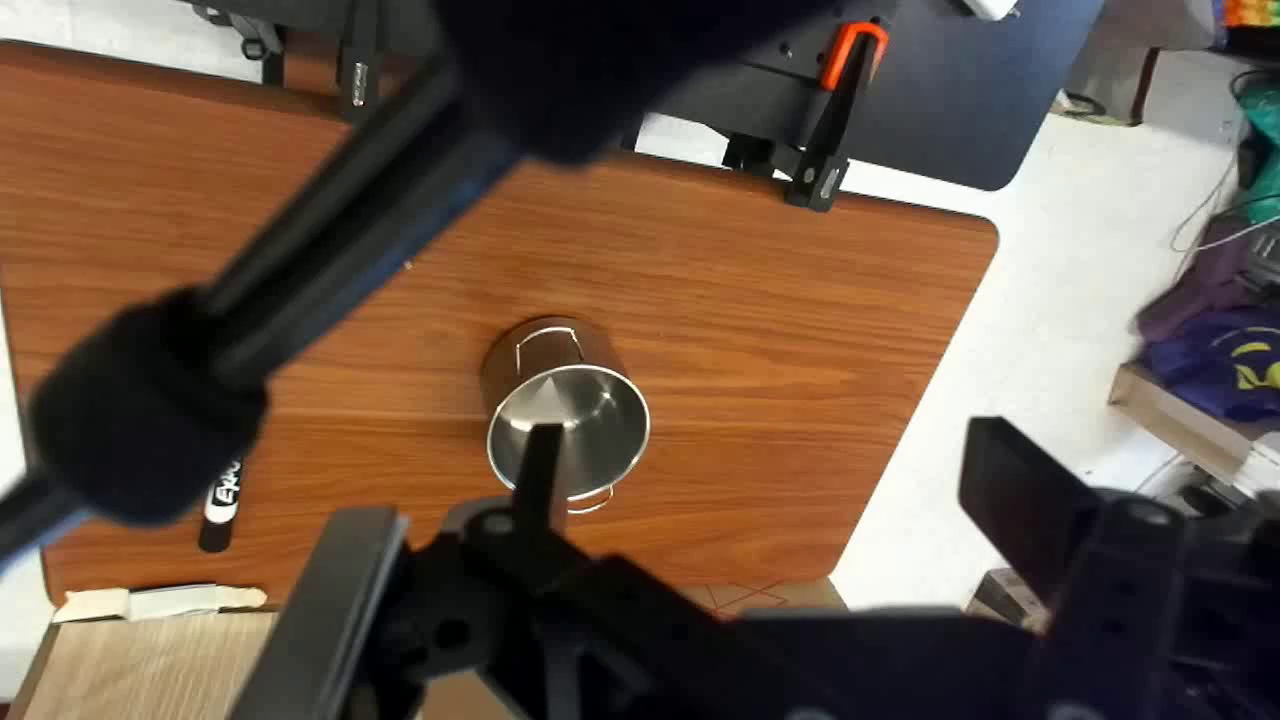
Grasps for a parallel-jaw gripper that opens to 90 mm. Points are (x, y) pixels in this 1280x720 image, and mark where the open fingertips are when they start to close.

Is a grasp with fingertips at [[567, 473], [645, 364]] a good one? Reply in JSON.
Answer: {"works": true}

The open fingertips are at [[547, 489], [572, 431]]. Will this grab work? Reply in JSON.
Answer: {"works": true}

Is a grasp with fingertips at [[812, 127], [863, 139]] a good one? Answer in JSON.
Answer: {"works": true}

